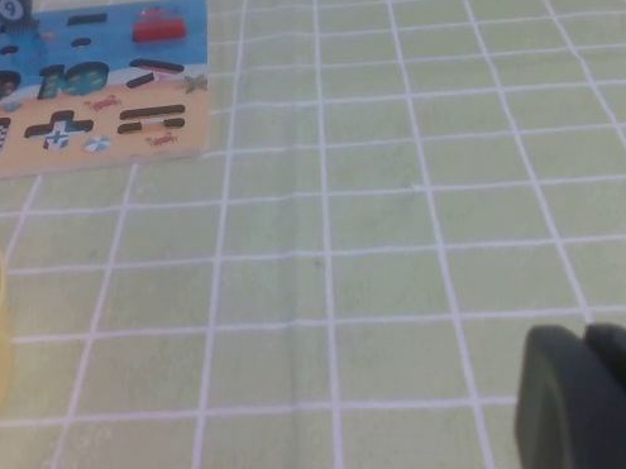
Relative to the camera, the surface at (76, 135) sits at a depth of 0.41 m.
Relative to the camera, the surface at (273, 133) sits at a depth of 0.41 m.
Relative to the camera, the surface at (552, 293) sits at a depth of 0.31 m.
